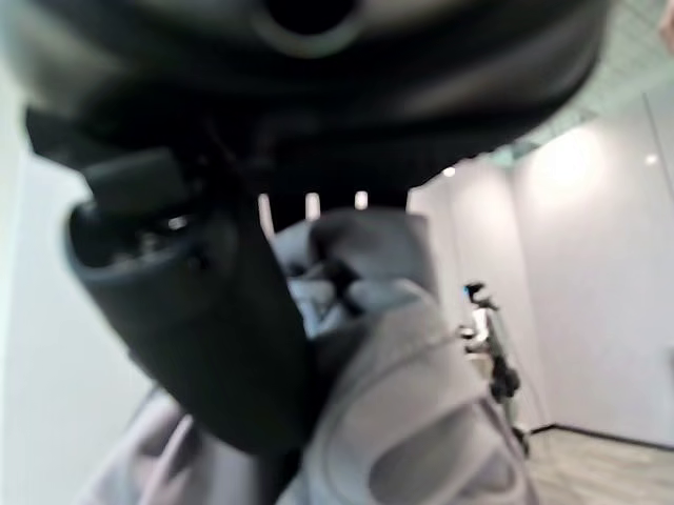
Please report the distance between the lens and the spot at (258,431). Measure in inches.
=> 3.1 inches
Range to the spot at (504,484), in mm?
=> 78 millimetres
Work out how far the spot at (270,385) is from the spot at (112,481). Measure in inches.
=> 2.5 inches
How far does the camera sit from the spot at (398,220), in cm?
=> 9.3 centimetres
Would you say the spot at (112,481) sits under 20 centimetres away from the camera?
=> Yes
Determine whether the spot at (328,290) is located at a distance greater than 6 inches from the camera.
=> No
